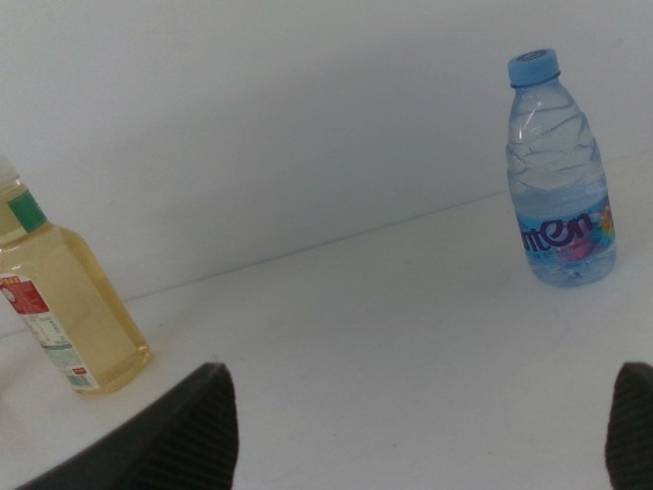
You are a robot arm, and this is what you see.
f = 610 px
For alignment with the bottle @ (558, 185), is a left correction of the hand required?
no
How much farther forward along the approach axis is the bottle @ (558, 185) than the fingertips? Report lengths in centimeters. A rough figure will do. Answer in a sentence.
The remaining forward travel before the fingers are even with the bottle @ (558, 185) is 29 cm.
